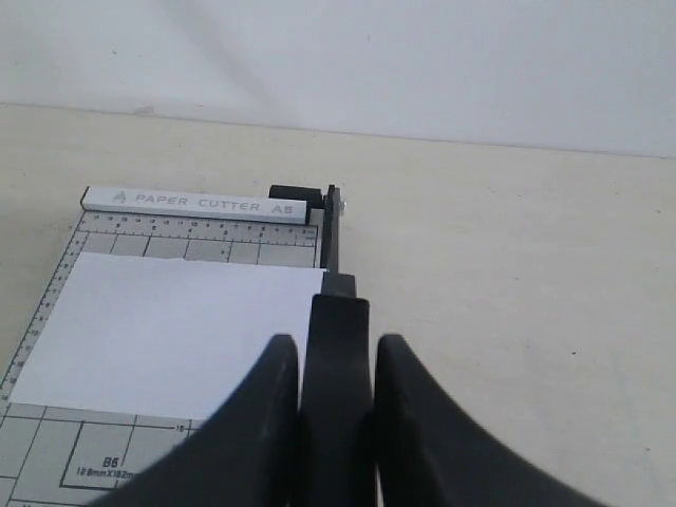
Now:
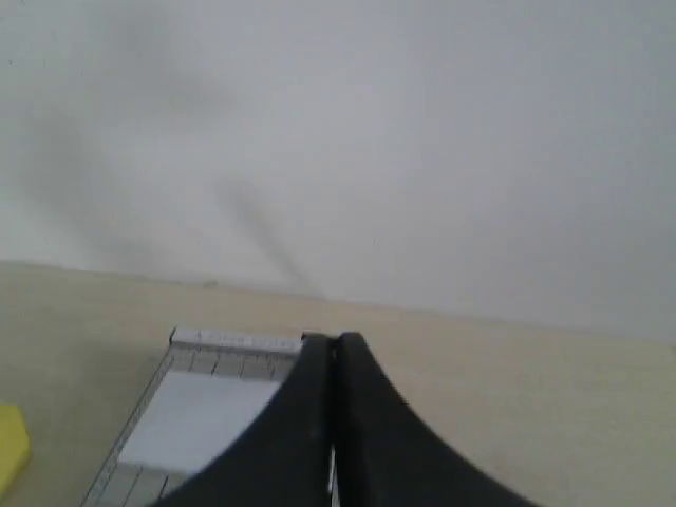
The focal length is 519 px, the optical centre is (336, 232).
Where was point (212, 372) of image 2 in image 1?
[144, 253]
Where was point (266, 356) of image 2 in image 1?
[221, 224]
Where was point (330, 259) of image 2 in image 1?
[305, 73]
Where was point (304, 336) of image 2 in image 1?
[274, 191]
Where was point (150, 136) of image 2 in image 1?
out of view
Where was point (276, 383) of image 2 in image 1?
[235, 269]
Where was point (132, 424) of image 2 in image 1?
[29, 339]
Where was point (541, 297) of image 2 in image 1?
[598, 116]
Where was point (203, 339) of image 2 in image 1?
[127, 203]
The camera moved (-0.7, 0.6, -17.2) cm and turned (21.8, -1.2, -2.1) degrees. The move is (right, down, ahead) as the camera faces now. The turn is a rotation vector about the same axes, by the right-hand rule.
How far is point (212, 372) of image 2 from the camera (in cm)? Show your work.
In image 1: (144, 253)
Lens distortion: small
Without the rotation = (144, 253) rotated by (-21.8, 1.2, 2.1) degrees = (135, 455)
Parallax in y = 455 - 372 = 83 px
Pixels from centre = 455 - 232 = 223 px
Depth = (focal length × move down - pixels from centre × move ahead) / parallax = (519 × 0.6 - 223 × (-17.2)) / 83 = (311.4 - (-3835.6)) / 83 = 4147 / 83 = 50.0 cm
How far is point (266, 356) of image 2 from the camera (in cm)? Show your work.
In image 1: (221, 224)
Lens distortion: small
Without the rotation = (221, 224) rotated by (-21.8, 1.2, 2.1) degrees = (222, 425)
Parallax in y = 425 - 356 = 69 px
Pixels from centre = 425 - 232 = 193 px
Depth = (focal length × move down - pixels from centre × move ahead) / parallax = (519 × 0.6 - 193 × (-17.2)) / 69 = (311.4 - (-3319.6)) / 69 = 3631 / 69 = 52.6 cm
